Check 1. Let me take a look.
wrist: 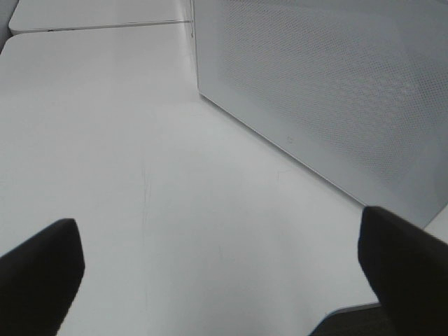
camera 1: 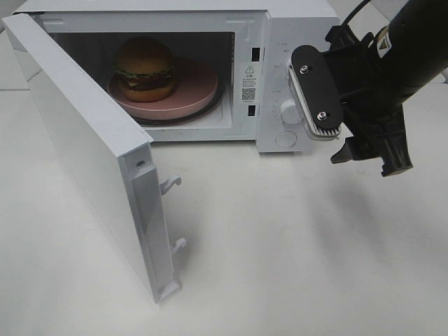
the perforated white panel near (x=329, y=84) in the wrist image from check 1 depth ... 0.342 metres.
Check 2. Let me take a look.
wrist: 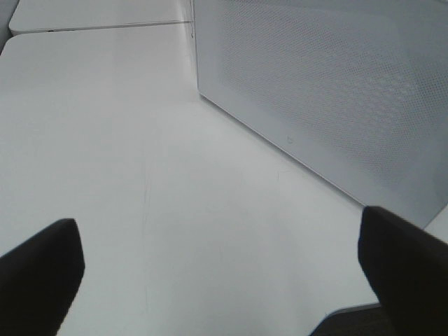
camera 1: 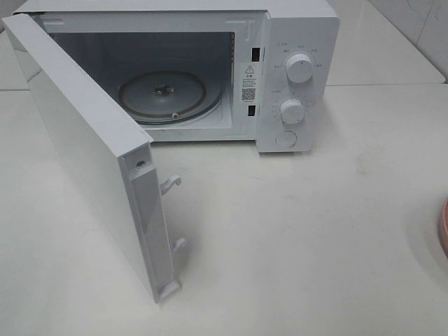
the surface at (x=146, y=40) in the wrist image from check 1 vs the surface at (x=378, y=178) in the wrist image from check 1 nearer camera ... The surface at (x=378, y=178) in the wrist image from check 1.
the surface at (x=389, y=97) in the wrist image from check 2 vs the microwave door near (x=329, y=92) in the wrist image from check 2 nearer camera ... The surface at (x=389, y=97) in the wrist image from check 2.
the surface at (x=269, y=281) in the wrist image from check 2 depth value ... 0.354 metres.
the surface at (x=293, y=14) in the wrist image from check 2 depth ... 0.330 metres.
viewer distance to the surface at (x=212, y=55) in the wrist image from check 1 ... 0.465 metres.
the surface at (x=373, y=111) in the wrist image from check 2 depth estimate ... 0.319 metres.
